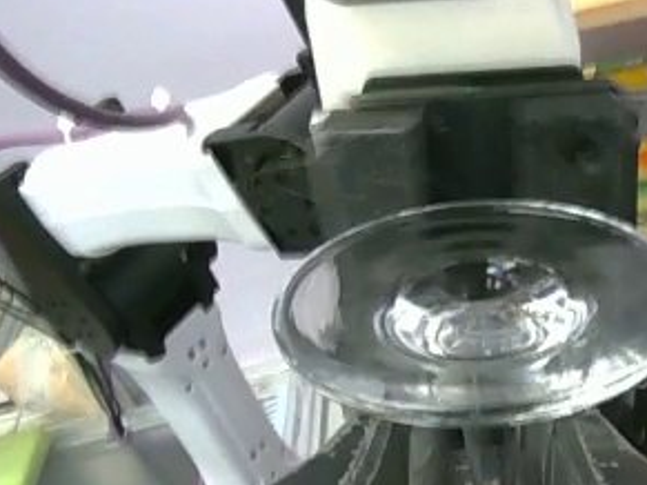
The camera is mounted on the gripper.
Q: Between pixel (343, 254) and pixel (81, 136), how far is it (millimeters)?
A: 354 mm
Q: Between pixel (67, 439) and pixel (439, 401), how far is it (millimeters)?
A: 1024 mm
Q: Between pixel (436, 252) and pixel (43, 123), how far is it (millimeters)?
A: 787 mm
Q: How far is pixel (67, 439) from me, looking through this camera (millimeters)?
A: 1071 mm
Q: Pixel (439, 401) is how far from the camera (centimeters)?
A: 11.7 cm
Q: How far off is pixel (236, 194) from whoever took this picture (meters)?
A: 0.355 m
